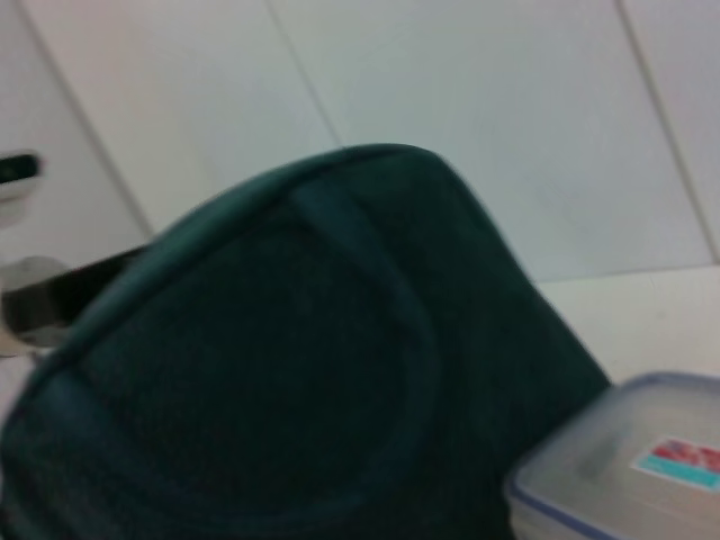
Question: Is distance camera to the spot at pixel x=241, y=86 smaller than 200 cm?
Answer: Yes.

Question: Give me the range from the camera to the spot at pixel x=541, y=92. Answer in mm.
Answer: Roughly 527 mm.

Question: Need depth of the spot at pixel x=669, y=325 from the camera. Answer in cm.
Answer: Roughly 47.7 cm.

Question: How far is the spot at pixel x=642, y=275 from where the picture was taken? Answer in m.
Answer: Roughly 0.560 m.

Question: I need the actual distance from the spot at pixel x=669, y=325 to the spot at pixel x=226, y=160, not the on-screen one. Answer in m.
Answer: Roughly 0.660 m.

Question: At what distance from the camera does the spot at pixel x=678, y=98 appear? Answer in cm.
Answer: Roughly 44.9 cm.

